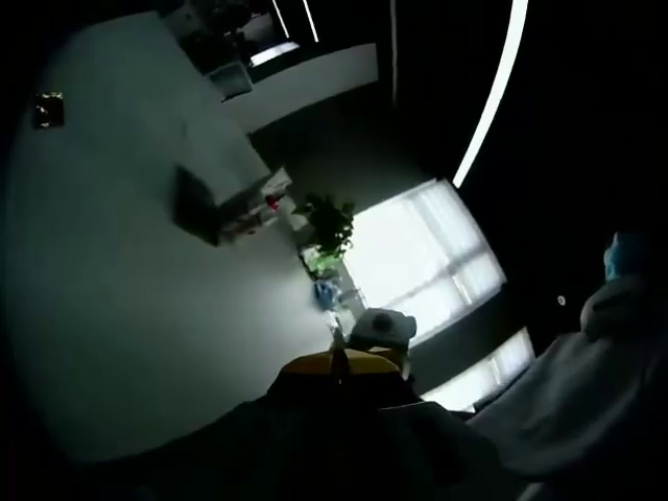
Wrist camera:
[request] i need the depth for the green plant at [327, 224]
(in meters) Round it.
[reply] 1.20 meters.
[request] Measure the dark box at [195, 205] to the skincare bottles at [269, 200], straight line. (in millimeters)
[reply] They're about 161 millimeters apart.
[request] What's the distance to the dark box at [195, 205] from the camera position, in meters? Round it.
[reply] Looks like 0.36 meters.
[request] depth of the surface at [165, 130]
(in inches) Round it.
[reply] 12 inches or so.
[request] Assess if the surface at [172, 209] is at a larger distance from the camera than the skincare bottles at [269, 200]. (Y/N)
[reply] N
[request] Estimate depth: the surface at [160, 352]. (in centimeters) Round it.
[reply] It's about 16 centimeters away.
